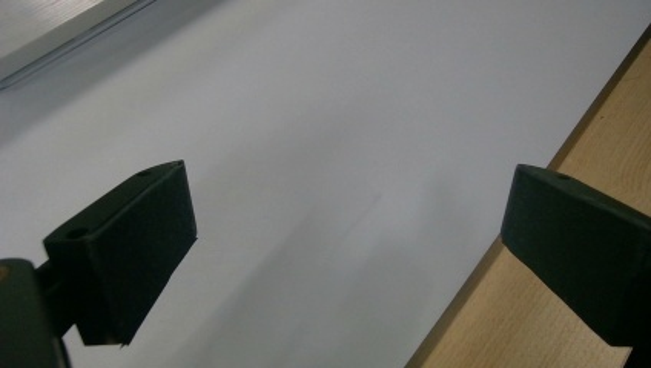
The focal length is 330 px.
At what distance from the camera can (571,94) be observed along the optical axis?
16.0 centimetres

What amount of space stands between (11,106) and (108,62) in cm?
5.5

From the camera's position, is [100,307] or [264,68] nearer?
[100,307]

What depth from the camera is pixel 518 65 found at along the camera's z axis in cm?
17.2

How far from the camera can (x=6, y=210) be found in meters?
0.151

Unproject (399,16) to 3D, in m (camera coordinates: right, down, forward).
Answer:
(0.044, -0.100, 0.198)

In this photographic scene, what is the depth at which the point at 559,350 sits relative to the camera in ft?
0.400

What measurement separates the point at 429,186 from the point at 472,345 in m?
0.063

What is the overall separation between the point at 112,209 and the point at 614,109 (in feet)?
0.744

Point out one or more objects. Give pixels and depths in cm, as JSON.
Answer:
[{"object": "bare white worktop", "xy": [346, 115], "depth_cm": 16.3}]

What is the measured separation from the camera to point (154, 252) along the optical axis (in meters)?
0.078

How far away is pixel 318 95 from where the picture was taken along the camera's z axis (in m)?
0.171

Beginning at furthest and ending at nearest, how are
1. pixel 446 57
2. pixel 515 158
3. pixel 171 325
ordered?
1. pixel 446 57
2. pixel 515 158
3. pixel 171 325

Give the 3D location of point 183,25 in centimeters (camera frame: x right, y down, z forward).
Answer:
(-9.0, -10.0, 20.9)

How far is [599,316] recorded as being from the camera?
2.57 inches

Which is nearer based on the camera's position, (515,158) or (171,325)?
(171,325)

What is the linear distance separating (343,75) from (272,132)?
0.050 m

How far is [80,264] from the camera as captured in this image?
6.1 centimetres
